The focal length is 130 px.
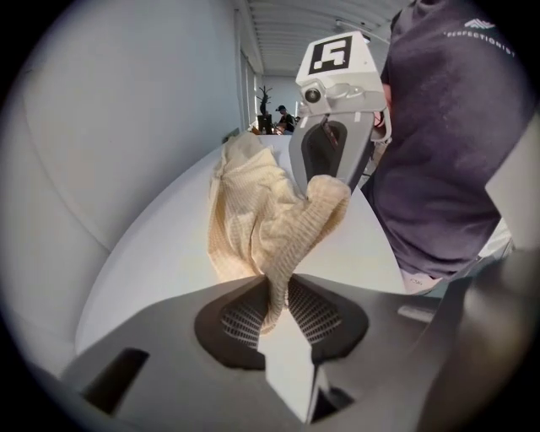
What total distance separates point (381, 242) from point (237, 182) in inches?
13.85

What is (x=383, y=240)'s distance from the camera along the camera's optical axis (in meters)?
0.205

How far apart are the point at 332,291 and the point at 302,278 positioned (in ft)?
0.098

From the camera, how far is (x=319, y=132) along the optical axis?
0.123 meters

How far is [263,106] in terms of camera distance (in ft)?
7.958

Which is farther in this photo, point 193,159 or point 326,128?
point 193,159

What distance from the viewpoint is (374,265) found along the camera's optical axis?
17.4 cm

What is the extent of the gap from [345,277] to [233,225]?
194 mm

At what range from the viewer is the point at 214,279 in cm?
16.1

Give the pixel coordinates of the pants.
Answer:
[270, 224]

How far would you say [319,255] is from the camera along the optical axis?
0.619 ft

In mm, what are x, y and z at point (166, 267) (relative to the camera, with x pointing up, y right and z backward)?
(-88, -179, -169)

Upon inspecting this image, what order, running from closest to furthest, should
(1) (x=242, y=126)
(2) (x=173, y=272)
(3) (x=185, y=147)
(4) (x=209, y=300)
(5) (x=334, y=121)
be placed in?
(4) (x=209, y=300)
(5) (x=334, y=121)
(2) (x=173, y=272)
(3) (x=185, y=147)
(1) (x=242, y=126)

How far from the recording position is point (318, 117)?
4.81 inches

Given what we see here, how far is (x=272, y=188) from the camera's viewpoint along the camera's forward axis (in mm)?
295

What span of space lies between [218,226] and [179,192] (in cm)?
21.4

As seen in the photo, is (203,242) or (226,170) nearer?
(203,242)

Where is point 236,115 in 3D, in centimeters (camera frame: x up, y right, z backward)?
(125.0, -45.7, -132.5)
